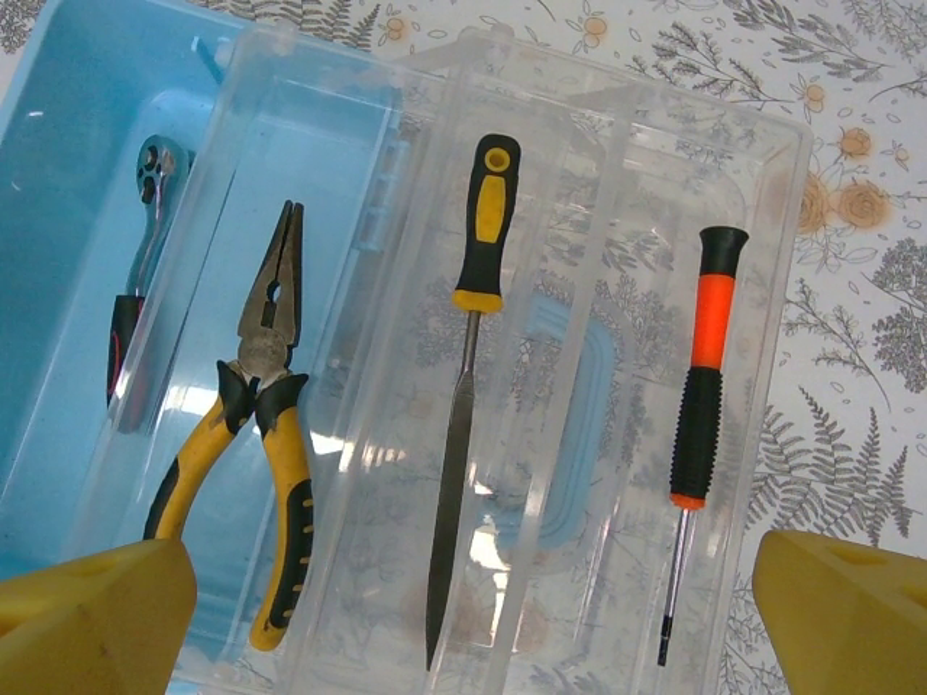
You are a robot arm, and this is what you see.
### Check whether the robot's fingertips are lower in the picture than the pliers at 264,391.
yes

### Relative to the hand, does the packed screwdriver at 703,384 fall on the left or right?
right

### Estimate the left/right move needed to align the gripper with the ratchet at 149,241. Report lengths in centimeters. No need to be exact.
left: 16

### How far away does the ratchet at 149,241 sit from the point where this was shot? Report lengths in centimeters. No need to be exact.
28

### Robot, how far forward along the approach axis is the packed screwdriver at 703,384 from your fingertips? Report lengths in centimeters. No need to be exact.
9

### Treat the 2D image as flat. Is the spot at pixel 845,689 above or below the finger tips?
below

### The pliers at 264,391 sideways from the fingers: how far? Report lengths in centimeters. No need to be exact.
left: 7

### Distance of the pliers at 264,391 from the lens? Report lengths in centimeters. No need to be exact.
21

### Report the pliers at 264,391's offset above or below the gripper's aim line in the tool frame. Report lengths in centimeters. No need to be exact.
down: 3

